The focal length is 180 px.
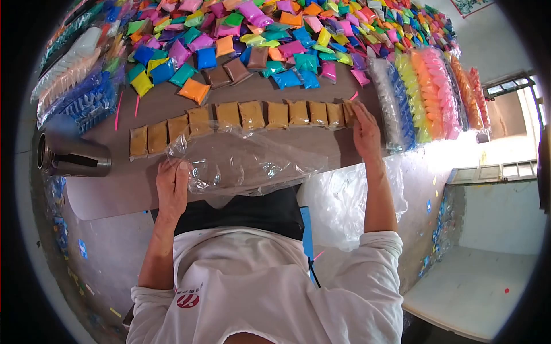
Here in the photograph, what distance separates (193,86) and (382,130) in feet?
1.726

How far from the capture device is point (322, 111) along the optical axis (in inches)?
16.14

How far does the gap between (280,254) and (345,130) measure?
0.340 meters

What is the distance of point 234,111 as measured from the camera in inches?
13.87

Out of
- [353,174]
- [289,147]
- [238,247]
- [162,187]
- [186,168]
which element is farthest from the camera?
[353,174]

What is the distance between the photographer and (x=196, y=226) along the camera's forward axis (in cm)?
40.3

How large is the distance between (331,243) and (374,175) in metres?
0.400

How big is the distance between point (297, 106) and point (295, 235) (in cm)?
32.6

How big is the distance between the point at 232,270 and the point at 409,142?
20.95 inches

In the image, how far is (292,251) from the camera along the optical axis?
396 mm

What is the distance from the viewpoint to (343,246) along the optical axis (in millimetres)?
603

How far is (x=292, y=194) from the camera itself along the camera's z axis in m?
0.477

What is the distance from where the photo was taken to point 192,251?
33.6cm

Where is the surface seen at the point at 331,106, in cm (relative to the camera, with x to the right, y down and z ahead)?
(12.0, -15.9, 41.7)

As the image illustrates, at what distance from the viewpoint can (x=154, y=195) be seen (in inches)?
11.82

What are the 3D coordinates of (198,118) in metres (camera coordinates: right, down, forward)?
(-0.178, -0.107, 0.327)

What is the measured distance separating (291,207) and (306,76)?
0.347 metres

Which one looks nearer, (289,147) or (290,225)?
(289,147)

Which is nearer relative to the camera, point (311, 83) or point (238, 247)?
point (238, 247)

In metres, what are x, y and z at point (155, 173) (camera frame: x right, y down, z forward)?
(-0.275, 0.008, 0.302)

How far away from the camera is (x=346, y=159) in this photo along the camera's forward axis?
0.428 meters

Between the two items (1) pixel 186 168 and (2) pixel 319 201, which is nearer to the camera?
(1) pixel 186 168

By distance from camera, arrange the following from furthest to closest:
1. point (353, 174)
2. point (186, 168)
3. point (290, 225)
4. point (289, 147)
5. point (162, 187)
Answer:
point (353, 174) → point (290, 225) → point (289, 147) → point (186, 168) → point (162, 187)
